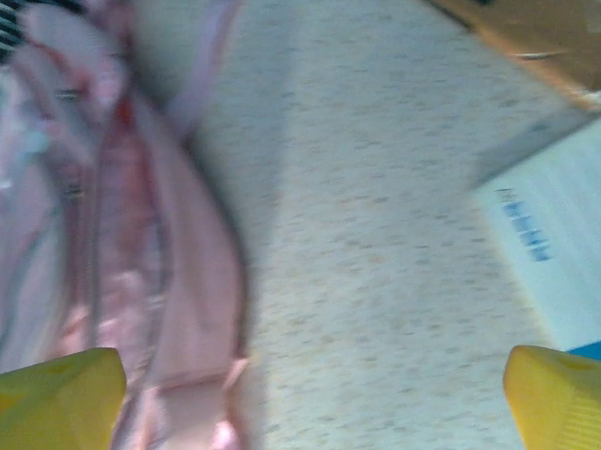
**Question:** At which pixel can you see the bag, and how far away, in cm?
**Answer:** column 139, row 240, 22 cm

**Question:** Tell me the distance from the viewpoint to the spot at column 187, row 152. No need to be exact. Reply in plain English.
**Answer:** Estimated at 30 cm.

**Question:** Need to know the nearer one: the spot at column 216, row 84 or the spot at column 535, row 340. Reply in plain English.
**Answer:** the spot at column 535, row 340

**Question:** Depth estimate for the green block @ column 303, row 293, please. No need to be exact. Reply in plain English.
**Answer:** There isn't a green block in this view.

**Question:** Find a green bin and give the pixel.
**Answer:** The camera can't see the green bin from here.

